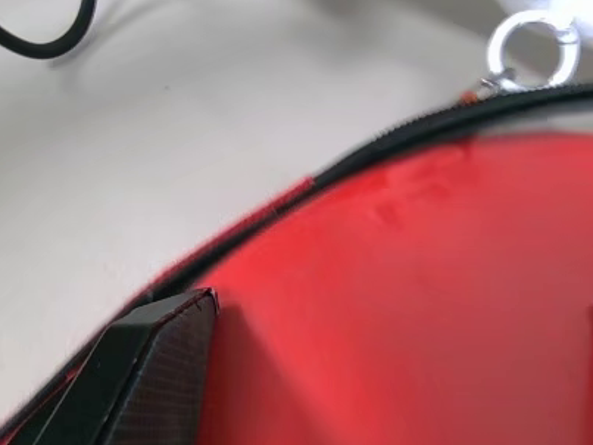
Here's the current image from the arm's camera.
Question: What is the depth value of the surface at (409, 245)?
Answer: The depth is 11.0 centimeters.

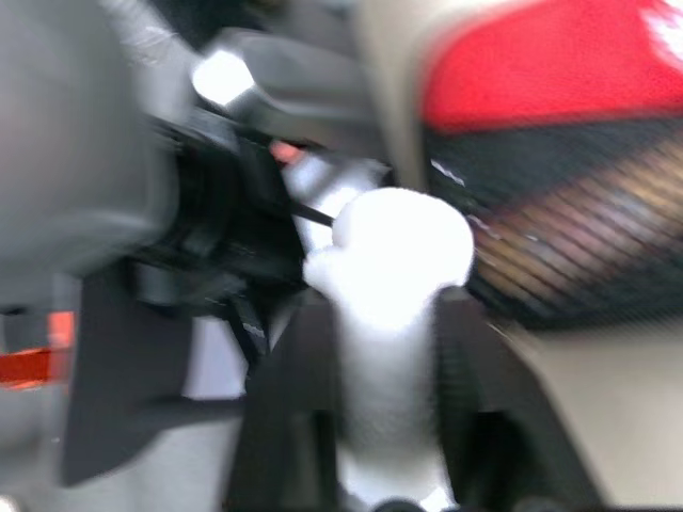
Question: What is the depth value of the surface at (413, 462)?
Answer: The depth is 8.0 centimeters.

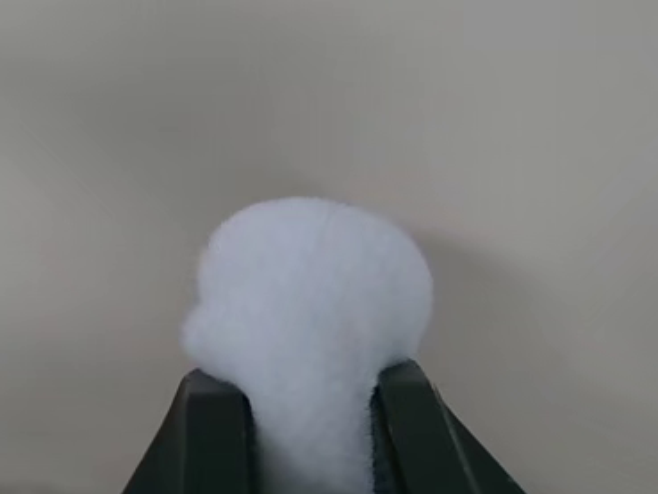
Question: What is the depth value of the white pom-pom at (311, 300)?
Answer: The depth is 7.7 centimeters.

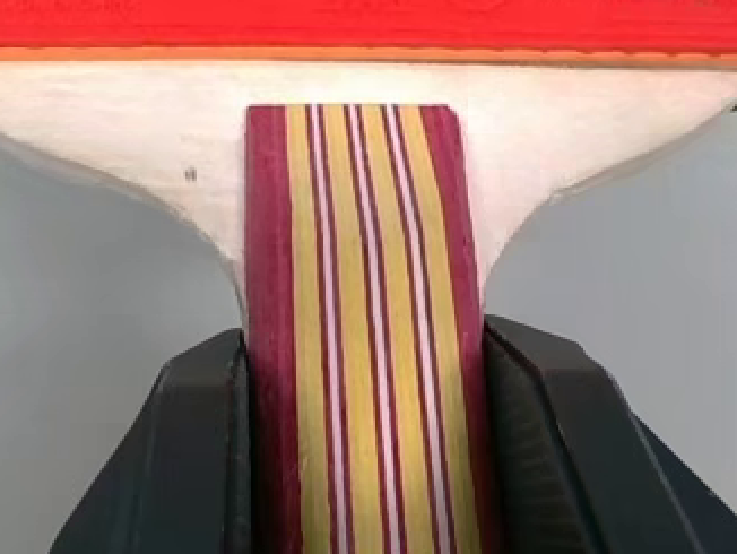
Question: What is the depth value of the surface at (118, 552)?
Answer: The depth is 6.1 centimeters.

